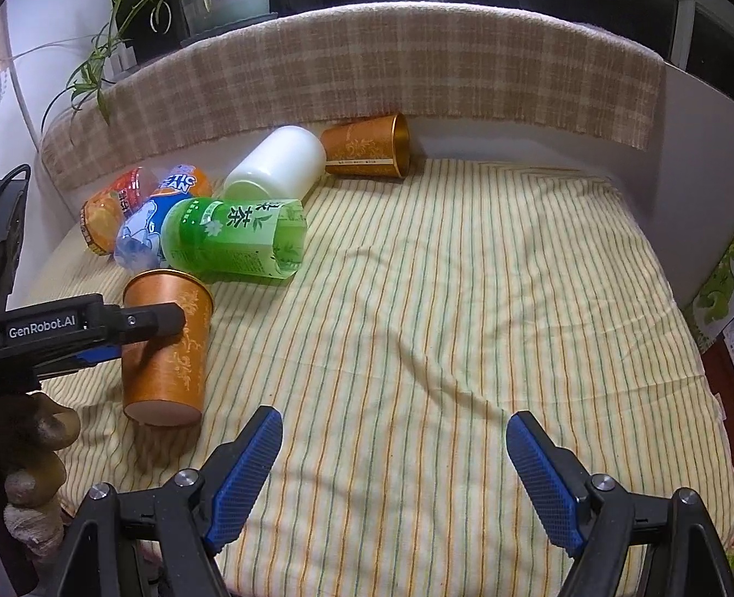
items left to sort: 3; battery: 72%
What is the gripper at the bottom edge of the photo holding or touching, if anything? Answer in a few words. Nothing; its jaws are open.
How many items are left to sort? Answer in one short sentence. There are 3 items left to sort.
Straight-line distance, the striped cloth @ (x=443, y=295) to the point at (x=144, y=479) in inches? 9.6 inches
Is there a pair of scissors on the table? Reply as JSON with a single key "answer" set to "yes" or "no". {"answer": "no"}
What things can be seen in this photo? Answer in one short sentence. There are paper cups, plastic bottles, a striped cloth, a checked cloth, a leafy plant and black gripper parts.
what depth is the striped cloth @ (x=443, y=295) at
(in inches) 9.1 inches
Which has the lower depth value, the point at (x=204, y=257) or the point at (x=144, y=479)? the point at (x=144, y=479)
